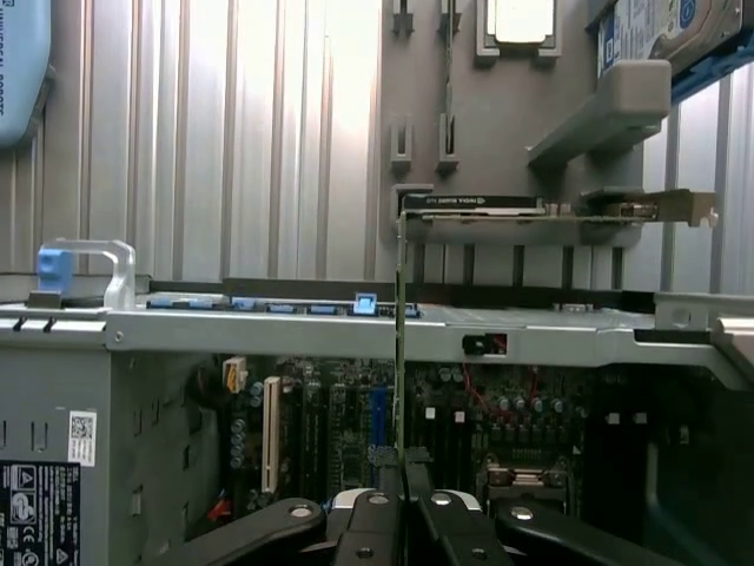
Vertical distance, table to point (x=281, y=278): 0 centimeters
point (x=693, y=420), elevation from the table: 7 centimeters
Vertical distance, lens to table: 38 centimeters
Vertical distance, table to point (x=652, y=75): 14 centimeters
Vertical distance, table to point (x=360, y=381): 2 centimeters
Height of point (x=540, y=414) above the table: 2 centimeters
